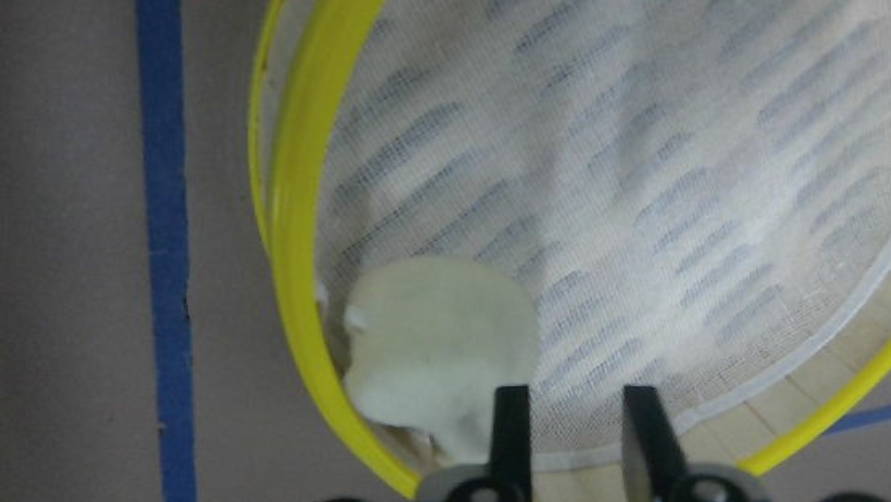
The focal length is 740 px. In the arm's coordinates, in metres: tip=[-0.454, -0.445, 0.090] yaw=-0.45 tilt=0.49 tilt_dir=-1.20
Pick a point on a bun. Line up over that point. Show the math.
Bun: pixel (436, 353)
Going straight down, the gripper lands at: (489, 295)
Error right in the image: about -0.020 m
Error up in the image: about -0.005 m
Image right, in the arm's axes = (cos(yaw), sin(yaw)) = (cos(-0.45), sin(-0.45)) = (0.900, -0.435)
Image up, in the arm's axes = (-sin(yaw), cos(yaw)) = (0.435, 0.900)
Move = error right * image right + error up * image up = -0.020 * (0.900, -0.435) + (-0.005) * (0.435, 0.900) = (-0.020, 0.004) m
Goal = tip + move = (-0.454, -0.445) + (-0.020, 0.004) = (-0.474, -0.441) m
Distance to move = sqrt((-0.020)^2 + 0.004^2) = 0.02040 m
Lined up already (within 0.02 m)? 0.02040 >= 0.02, so no
